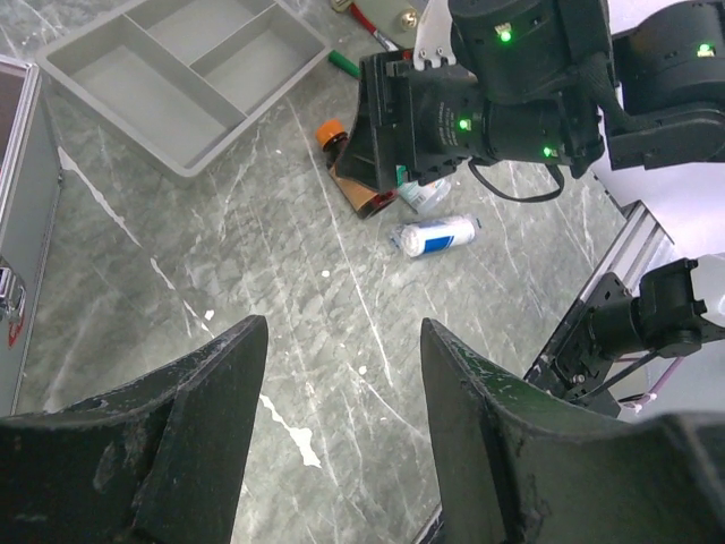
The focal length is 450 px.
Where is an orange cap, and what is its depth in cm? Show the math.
Location: (331, 127)
Endpoints: (317, 139), (340, 122)
Size in the image = √((340 - 317)² + (139 - 122)²) = 29 px
Real size ≈ 2.8 cm
Depth = focal length · real size / size in the image = 450 · 2.8 / 29 = 43.4 cm
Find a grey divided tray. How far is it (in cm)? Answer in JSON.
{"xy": [179, 74], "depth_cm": 39.3}
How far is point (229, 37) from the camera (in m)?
0.417
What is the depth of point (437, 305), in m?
0.464
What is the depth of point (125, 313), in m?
0.330
